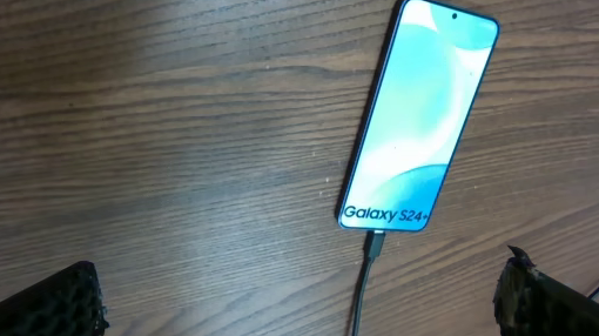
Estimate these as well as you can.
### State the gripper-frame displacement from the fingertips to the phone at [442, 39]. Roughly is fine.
The fingertips need to go 0.10 m right, 0.03 m up and 0.17 m forward.

